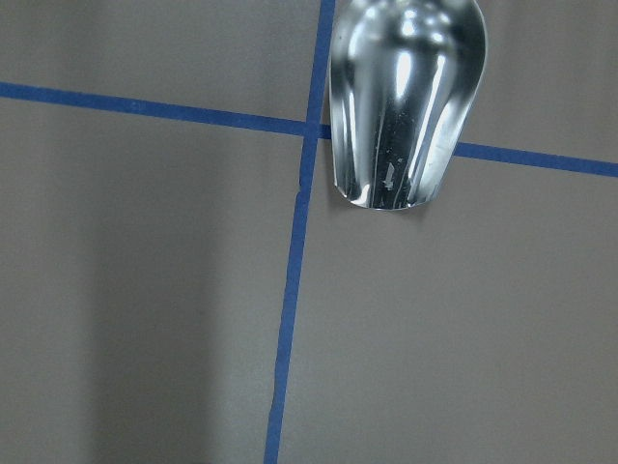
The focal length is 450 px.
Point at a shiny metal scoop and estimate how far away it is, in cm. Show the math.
Pixel: (406, 98)
Endpoints: (329, 105), (471, 105)
Apparent size = 471 - 329 = 142 px
True size ~ 8.9 cm
Distance = focal length * true size / apparent size = 450 * 8.9 / 142 = 28.2 cm
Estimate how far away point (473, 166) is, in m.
0.321
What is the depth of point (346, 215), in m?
0.319
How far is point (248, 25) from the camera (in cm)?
30.5
